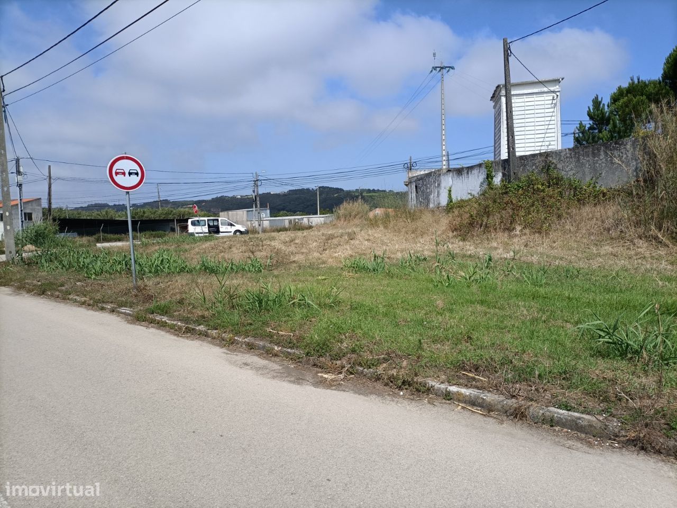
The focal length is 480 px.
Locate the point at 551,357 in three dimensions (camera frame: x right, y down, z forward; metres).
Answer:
(2.30, 1.12, 5.23)

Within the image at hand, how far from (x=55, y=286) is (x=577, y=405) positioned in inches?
518

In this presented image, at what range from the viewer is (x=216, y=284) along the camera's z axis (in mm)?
10328

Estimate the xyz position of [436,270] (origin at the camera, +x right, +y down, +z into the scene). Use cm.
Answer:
(211, 35, 1045)

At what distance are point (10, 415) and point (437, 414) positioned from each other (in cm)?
402

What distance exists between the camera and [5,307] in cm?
1090

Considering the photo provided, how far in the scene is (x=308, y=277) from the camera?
37.2 feet

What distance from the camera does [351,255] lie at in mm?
14992

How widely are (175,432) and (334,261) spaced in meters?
10.3

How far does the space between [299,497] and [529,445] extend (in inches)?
76.9

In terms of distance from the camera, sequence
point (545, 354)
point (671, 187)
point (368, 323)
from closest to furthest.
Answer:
point (545, 354)
point (368, 323)
point (671, 187)

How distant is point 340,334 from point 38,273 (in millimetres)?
13375

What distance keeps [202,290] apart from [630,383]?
279 inches

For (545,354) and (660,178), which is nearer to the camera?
(545,354)

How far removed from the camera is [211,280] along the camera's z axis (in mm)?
11156

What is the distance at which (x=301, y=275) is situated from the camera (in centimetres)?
1180

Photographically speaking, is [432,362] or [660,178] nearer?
[432,362]

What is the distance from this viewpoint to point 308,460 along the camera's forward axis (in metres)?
3.68

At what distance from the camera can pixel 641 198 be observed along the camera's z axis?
13.2 m

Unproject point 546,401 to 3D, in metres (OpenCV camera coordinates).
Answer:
(1.92, 1.36, 4.47)

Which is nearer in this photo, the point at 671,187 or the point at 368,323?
the point at 368,323

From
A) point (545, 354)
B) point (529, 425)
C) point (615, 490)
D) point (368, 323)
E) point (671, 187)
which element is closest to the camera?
point (615, 490)

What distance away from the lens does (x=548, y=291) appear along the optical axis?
8227 millimetres
